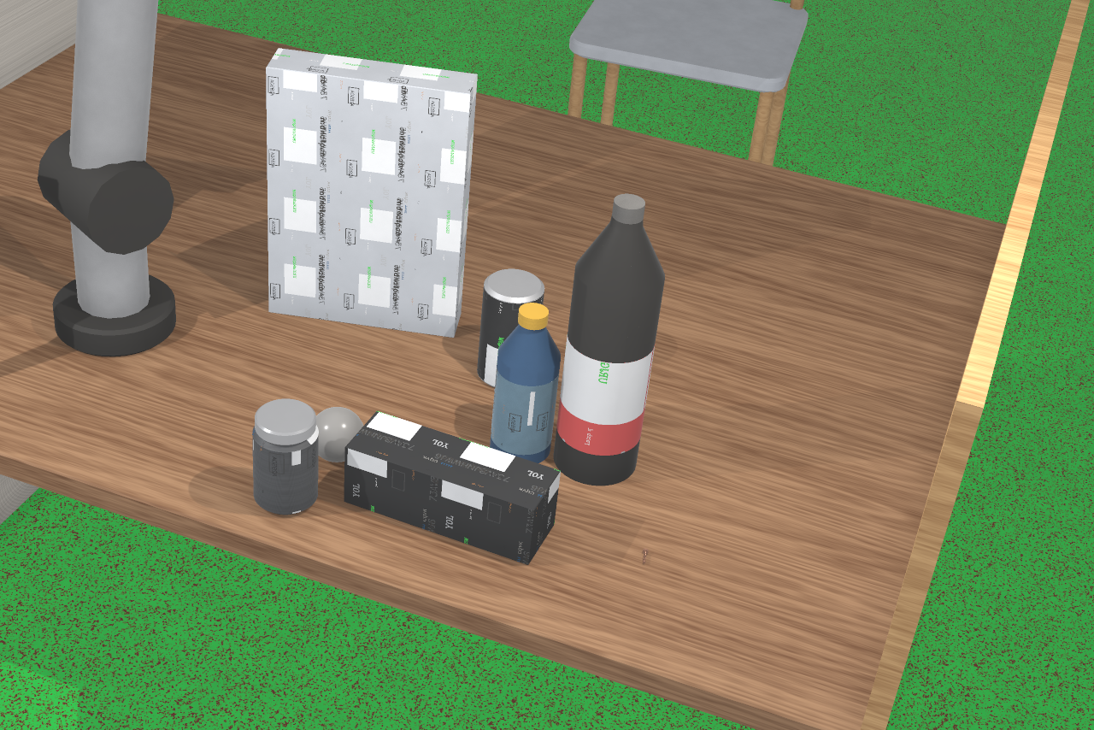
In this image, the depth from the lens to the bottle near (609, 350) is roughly 1.56 metres.
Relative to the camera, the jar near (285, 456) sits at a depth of 1.53 metres.
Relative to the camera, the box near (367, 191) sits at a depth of 1.76 metres.
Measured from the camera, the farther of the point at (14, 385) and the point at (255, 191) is the point at (255, 191).
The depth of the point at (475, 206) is 2.11 metres.
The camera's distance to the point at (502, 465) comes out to 1.56 metres.
